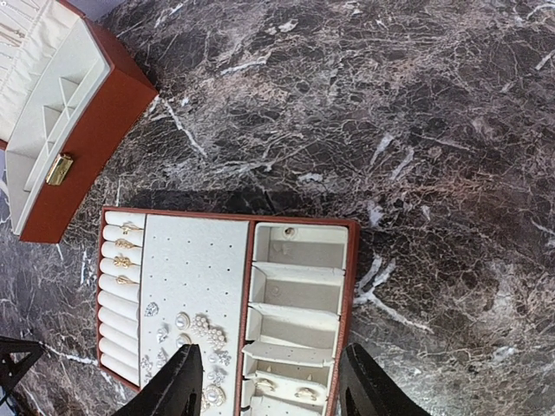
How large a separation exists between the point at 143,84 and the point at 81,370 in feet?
1.075

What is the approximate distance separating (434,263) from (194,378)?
0.137m

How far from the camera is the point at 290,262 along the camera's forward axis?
0.596 ft

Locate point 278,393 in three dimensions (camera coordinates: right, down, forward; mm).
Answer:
(6, 117, 163)

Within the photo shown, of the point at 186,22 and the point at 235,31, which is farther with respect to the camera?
the point at 186,22

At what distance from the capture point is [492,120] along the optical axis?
0.143 metres

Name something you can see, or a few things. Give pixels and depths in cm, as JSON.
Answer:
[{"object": "mixed jewelry", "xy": [200, 321], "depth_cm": 17.8}, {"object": "open jewelry box", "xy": [95, 113], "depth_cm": 22.9}, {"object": "tray", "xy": [217, 218], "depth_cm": 18.5}]

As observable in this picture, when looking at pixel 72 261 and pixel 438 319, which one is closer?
pixel 438 319

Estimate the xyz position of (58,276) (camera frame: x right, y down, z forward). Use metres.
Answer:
(-0.265, 0.086, 0.302)

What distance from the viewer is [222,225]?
0.601 feet

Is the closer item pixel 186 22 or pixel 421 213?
pixel 421 213

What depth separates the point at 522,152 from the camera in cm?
13.3

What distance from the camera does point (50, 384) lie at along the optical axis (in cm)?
30.3

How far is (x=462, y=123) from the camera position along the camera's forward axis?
151 mm

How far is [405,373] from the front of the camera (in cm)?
14.6

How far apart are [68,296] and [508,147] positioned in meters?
0.435

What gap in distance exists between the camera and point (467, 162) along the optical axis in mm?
148

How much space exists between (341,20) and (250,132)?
0.374 feet
